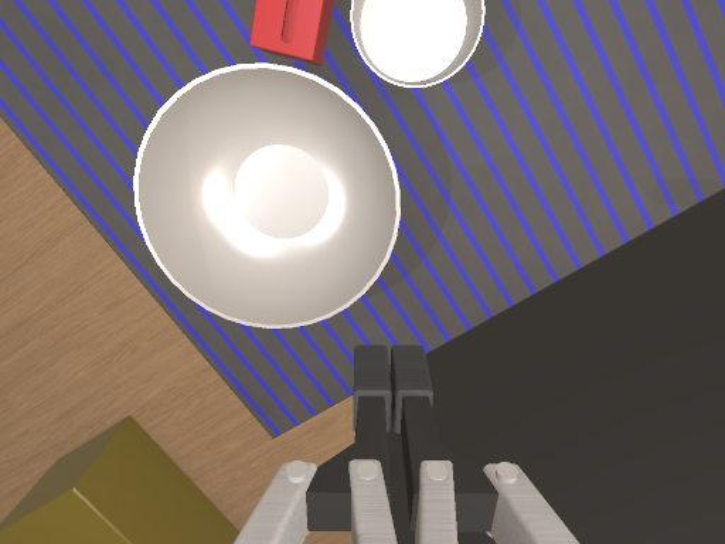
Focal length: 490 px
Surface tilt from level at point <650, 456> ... 90 degrees
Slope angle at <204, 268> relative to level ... 58 degrees
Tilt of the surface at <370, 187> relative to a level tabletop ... 50 degrees
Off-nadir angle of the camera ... 19 degrees
